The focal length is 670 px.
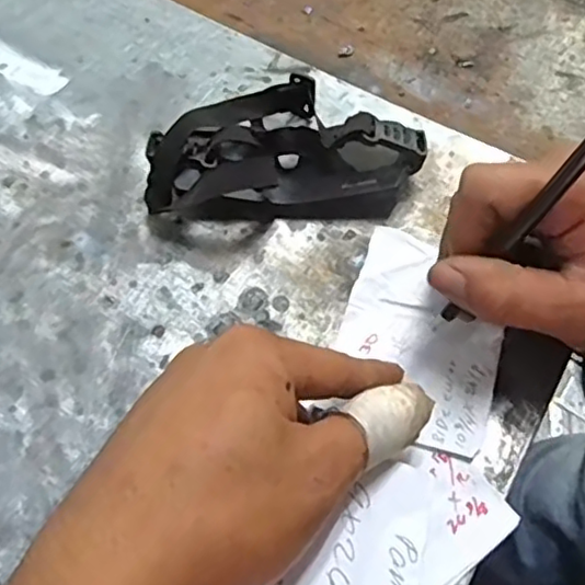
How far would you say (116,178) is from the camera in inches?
14.58

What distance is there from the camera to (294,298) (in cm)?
33.3

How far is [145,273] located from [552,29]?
307mm

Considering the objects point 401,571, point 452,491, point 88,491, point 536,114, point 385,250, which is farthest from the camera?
point 536,114

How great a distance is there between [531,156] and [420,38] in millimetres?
115

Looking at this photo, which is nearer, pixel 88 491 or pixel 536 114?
pixel 88 491

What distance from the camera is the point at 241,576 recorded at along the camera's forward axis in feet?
0.676

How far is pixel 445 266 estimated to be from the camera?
26.9 cm

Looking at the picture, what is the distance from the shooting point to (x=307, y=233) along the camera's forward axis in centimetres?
35.0

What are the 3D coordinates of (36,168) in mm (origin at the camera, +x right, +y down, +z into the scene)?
(-143, -71, 374)

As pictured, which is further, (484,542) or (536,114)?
(536,114)

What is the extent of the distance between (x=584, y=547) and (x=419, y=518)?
1.024 ft

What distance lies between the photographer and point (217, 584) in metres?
0.200

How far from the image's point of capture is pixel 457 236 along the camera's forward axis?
0.897ft

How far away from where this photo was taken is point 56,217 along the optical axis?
36.0 cm

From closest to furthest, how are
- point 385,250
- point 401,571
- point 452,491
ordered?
point 401,571 < point 452,491 < point 385,250

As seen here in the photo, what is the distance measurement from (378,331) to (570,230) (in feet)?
0.334

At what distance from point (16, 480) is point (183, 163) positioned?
0.530 feet

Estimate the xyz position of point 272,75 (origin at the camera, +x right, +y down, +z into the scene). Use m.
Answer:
(-0.013, -0.137, 0.402)

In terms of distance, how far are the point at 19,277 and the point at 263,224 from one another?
0.125 m

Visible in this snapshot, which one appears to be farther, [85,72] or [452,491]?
[85,72]

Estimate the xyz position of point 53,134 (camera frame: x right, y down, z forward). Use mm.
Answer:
(-139, -93, 383)

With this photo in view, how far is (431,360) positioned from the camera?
31.3cm
